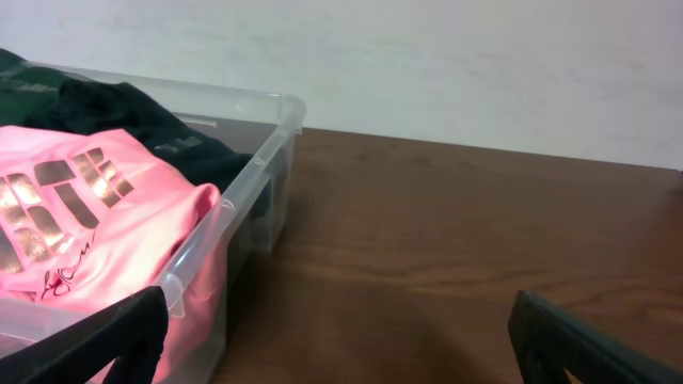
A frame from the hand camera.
- distance left right from fingers to the pink shirt @ column 86, row 203?
[1] 15.5 cm left
[2] 15.5 cm right
- [1] 15.5 cm left
- Distance from the jaw tips to the pink shirt @ column 86, row 203 along the approach axis?
[1] 18.6 cm
[2] 11.5 cm
- [2] 11.5 cm
